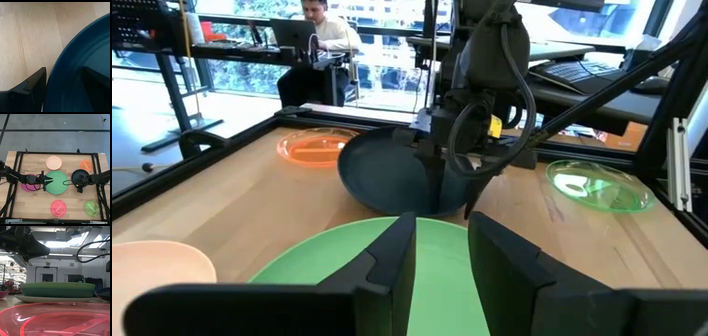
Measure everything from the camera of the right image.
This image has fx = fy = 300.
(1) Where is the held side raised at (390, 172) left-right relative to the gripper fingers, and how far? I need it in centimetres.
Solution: Left: 4.4 cm.
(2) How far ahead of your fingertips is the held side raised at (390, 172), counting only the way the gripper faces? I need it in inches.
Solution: 12.7 in.
